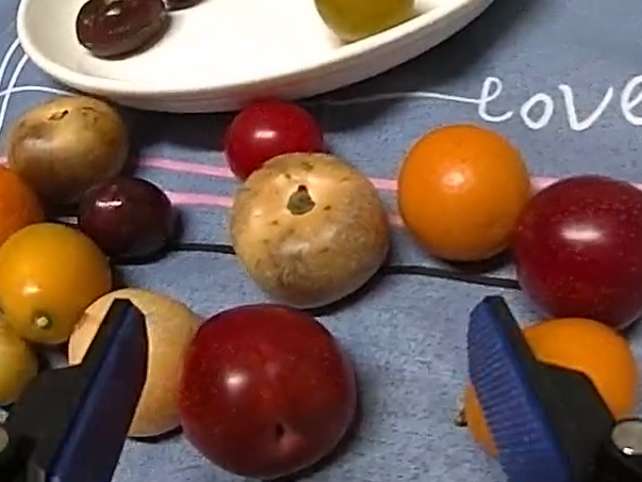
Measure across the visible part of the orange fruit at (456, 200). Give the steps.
Actual size ~ 3.6 cm
Opposite edges: (433, 255), (487, 130)
Size in the image = sqrt((487 - 433)**2 + (255 - 130)**2) = 136 px
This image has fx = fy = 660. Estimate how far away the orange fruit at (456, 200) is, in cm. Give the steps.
Depth = focal length * actual size / size in the image = 660 * 3.6 / 136 = 17.5 cm
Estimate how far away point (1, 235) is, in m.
0.193
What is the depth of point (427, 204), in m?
0.169
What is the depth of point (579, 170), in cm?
18.9
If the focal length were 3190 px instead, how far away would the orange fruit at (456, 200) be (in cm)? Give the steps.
Depth = focal length * actual size / size in the image = 3190 * 3.6 / 136 = 84.4 cm
